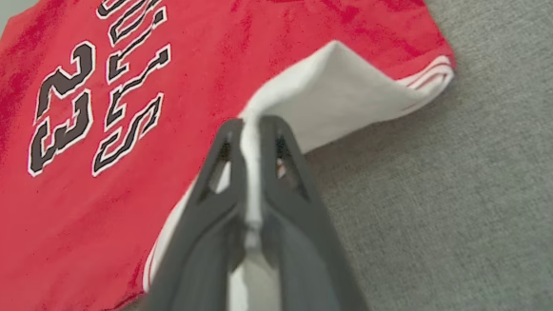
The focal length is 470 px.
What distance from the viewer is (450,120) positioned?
171 mm

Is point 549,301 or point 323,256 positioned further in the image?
point 549,301

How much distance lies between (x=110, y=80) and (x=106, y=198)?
3.32 inches

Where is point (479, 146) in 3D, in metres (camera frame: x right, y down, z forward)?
(0.067, -0.003, 0.164)

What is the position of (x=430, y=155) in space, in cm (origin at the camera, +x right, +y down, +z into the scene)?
(5.4, 0.0, 17.2)

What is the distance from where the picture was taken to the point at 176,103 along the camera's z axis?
24.9 cm

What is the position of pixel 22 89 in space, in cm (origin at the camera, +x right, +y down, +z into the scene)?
(-21.5, -5.4, 37.7)

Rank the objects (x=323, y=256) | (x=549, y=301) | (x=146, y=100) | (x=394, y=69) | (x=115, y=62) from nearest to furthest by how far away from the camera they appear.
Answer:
(x=323, y=256), (x=549, y=301), (x=394, y=69), (x=146, y=100), (x=115, y=62)

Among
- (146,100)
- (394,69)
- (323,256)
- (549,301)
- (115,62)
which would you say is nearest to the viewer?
(323,256)

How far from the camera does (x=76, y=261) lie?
26.2 centimetres

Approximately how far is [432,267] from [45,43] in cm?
35.9

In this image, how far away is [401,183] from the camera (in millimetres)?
176

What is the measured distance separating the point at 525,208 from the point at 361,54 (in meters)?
0.08

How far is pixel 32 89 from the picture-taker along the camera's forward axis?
1.210 ft

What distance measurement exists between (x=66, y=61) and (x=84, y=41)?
0.03m

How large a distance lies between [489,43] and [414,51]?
25 millimetres

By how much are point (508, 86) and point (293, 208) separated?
116 mm

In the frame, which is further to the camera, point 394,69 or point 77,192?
point 77,192

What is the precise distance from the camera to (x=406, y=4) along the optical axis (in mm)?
183

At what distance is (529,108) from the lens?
15.8 cm

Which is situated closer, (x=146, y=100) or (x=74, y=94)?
(x=146, y=100)

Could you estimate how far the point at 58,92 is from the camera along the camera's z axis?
0.34 metres

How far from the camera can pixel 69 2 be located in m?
0.38
